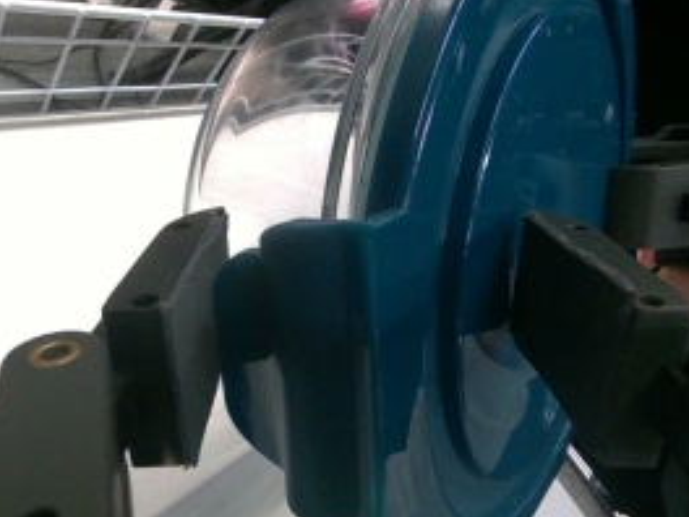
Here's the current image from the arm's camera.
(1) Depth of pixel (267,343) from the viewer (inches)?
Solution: 3.8 in
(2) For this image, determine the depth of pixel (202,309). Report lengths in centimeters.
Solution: 9.0 cm
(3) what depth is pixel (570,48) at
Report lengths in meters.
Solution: 0.133 m
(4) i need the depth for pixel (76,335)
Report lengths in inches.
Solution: 3.0 in
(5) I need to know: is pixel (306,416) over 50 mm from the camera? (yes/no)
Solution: yes
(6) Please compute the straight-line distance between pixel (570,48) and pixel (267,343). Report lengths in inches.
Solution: 3.9 in
